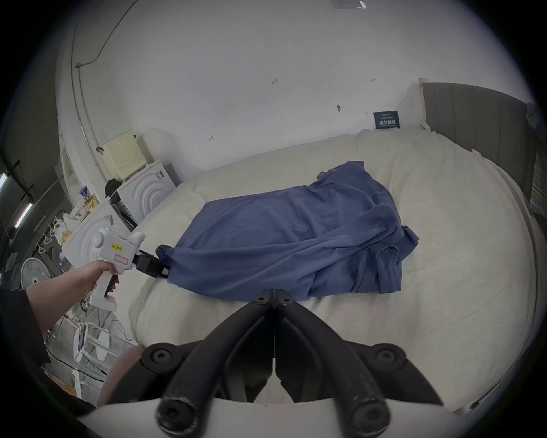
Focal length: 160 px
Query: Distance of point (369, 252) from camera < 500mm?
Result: Yes.
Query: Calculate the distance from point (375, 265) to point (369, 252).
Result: Approximately 26mm.
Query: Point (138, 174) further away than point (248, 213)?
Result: Yes.
